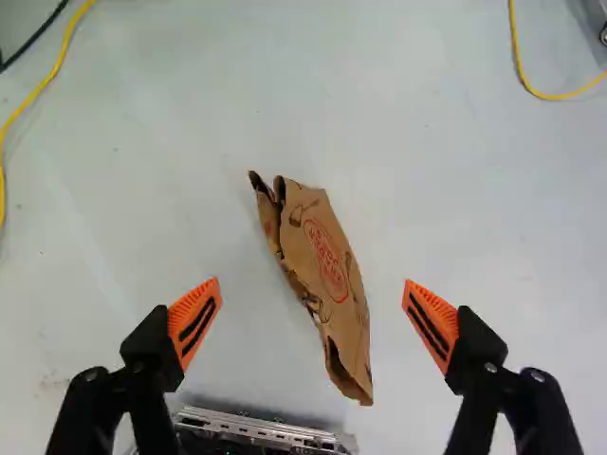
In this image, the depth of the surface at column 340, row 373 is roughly 34 cm.
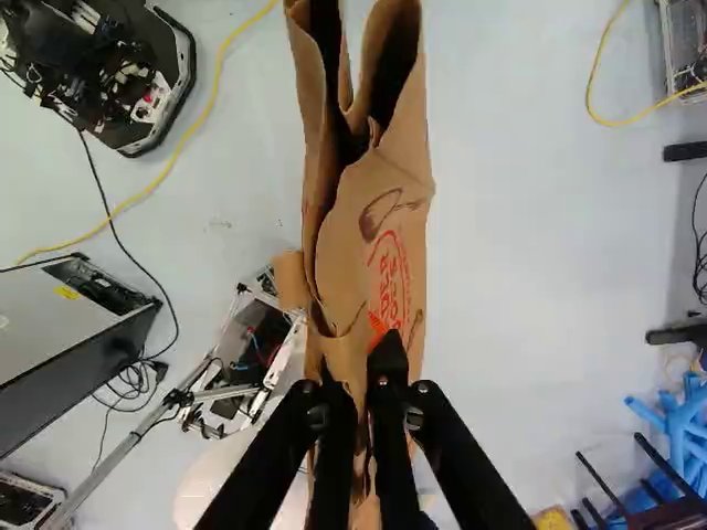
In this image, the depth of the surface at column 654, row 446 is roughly 147 cm.
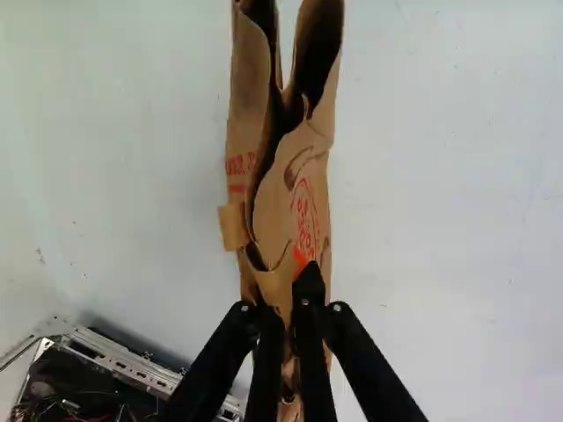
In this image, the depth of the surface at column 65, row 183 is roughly 42 cm.
